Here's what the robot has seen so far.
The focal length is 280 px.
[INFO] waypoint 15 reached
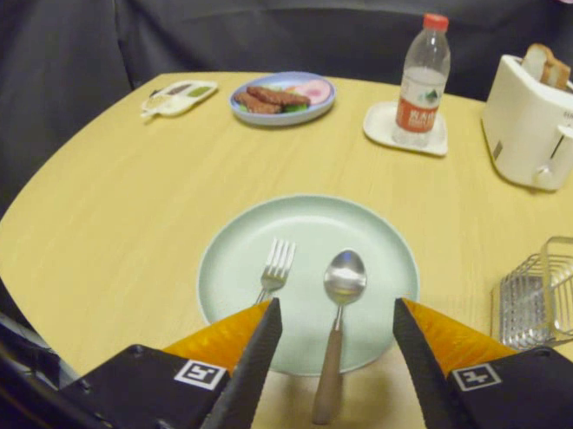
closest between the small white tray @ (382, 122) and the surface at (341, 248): surface at (341, 248)
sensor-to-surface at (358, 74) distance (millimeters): 639
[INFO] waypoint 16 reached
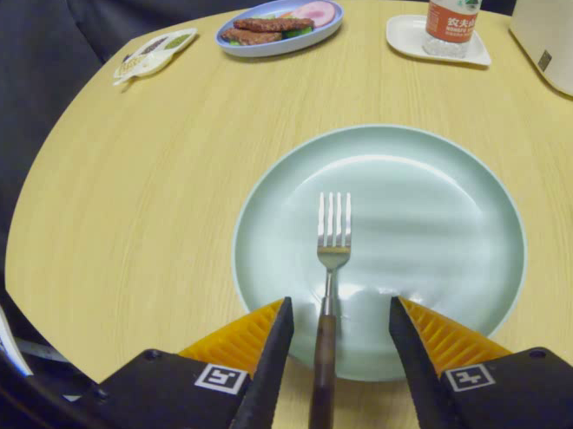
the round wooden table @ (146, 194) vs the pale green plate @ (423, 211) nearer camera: pale green plate
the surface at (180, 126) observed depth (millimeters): 294
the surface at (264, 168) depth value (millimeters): 240
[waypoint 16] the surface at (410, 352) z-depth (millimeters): 97
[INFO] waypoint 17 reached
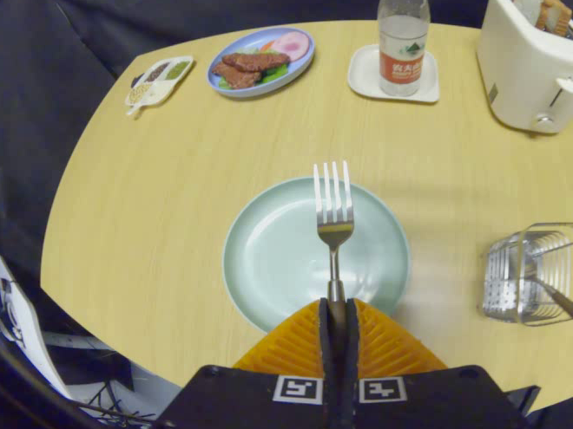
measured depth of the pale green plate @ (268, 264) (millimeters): 312
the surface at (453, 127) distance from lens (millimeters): 305
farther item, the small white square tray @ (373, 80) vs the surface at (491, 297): small white square tray @ (373, 80)
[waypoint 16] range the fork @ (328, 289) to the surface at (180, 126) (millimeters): 257
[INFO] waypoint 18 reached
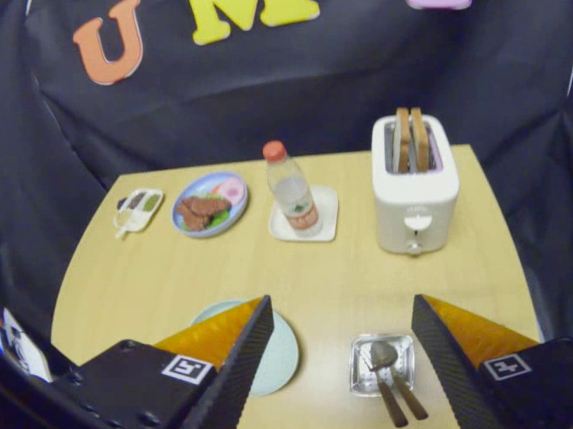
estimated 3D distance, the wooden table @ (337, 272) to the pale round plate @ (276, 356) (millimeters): 197
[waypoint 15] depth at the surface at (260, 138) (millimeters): 425
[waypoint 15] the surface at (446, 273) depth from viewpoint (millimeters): 241
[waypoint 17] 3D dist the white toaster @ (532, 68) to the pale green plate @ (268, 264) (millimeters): 390
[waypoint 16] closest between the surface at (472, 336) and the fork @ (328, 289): surface at (472, 336)
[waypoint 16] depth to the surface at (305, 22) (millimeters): 309
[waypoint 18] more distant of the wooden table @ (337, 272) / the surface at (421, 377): wooden table @ (337, 272)
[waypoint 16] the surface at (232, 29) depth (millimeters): 343
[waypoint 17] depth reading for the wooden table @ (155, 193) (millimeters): 406
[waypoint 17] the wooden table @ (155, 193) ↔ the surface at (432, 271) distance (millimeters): 402
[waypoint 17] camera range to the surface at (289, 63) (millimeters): 417
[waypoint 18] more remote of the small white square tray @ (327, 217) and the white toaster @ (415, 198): small white square tray
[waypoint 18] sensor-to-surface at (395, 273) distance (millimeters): 431
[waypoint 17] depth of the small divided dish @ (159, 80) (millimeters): 497
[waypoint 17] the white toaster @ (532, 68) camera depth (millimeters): 165
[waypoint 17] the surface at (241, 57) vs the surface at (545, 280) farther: surface at (241, 57)
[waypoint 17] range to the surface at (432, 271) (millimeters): 263
